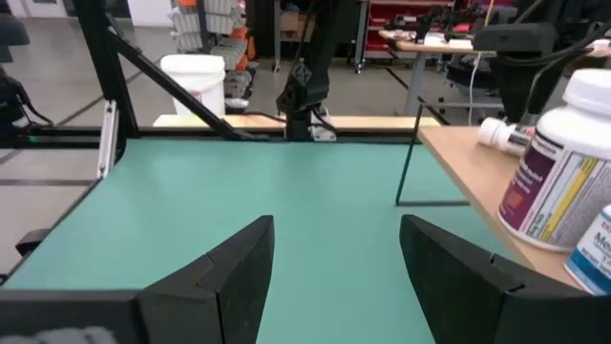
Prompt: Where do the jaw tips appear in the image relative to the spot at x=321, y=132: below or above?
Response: below

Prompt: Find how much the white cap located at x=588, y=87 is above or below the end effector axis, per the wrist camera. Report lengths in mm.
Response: up: 39 mm

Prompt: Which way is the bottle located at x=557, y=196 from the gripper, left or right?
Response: right

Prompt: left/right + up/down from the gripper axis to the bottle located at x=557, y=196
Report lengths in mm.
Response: right: 169 mm and down: 36 mm

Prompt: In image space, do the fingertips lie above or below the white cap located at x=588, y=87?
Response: below

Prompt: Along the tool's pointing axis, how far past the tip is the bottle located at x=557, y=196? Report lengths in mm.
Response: 105 mm

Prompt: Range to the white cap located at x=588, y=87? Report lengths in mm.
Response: 198 mm

